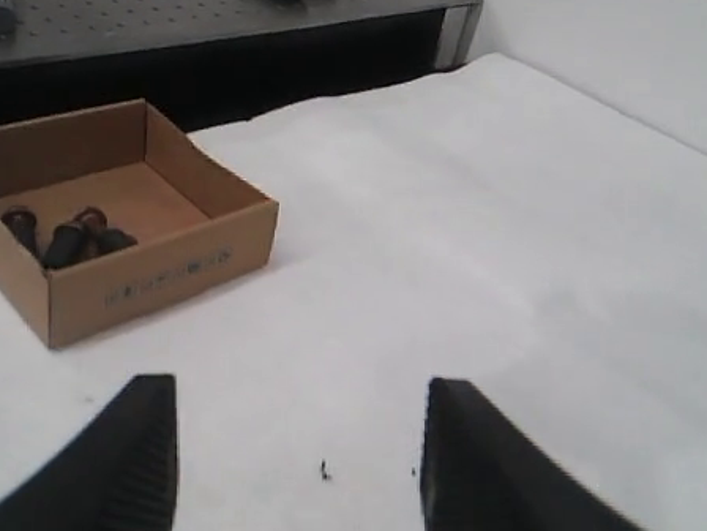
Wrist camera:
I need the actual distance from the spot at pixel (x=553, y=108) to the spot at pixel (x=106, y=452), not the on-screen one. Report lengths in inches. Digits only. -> 29.4
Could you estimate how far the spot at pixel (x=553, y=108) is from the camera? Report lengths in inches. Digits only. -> 30.7
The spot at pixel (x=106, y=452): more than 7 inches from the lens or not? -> no
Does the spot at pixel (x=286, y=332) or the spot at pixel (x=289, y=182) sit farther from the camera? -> spot at pixel (x=289, y=182)
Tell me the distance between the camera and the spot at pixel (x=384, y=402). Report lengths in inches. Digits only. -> 16.3
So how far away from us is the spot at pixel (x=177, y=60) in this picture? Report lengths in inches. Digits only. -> 23.7
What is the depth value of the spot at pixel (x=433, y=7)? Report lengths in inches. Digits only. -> 31.6
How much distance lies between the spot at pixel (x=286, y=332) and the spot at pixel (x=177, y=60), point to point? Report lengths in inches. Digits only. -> 10.9
